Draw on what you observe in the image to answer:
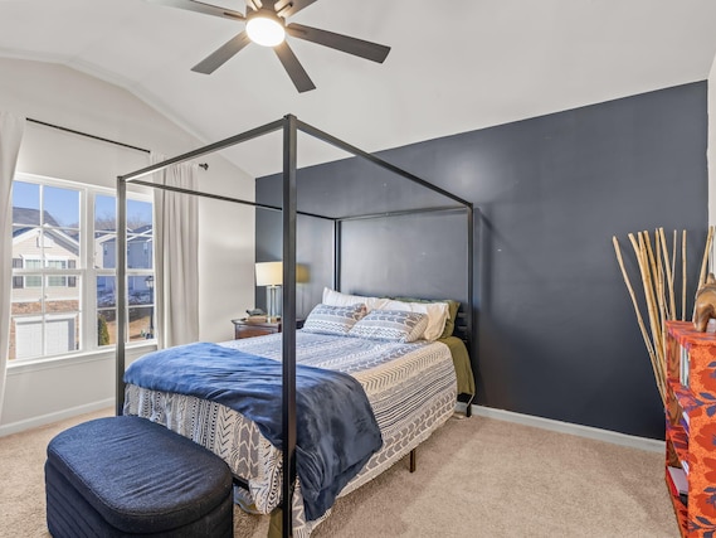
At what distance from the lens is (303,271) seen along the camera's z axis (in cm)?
454

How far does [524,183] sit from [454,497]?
2.35 meters

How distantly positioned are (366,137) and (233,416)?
2.89m

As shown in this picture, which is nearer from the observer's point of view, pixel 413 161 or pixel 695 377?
pixel 695 377

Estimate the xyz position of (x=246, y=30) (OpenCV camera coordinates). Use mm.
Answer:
(-558, -1186, 1953)

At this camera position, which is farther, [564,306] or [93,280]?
[93,280]

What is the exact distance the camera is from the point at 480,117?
10.7 feet

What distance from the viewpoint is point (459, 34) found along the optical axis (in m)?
2.56

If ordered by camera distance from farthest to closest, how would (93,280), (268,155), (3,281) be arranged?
(268,155), (93,280), (3,281)

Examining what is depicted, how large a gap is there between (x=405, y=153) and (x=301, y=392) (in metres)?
2.74

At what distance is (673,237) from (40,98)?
15.8ft

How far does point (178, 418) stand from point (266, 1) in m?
2.04

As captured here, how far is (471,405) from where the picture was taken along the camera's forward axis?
3347 millimetres

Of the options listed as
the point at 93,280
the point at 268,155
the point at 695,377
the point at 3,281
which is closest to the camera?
the point at 695,377

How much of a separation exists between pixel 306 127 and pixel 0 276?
278 cm

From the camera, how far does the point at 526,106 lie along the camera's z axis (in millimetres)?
3028

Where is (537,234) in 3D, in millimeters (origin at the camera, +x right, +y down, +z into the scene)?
(1437, -271, 3103)

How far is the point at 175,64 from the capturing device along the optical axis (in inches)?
132

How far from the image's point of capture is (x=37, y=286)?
3.24 metres

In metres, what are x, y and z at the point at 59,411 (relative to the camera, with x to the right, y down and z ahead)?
(-2.47, 1.18, 3.26)

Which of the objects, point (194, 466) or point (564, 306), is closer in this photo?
point (194, 466)

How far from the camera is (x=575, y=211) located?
2.95m

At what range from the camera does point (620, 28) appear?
7.56ft
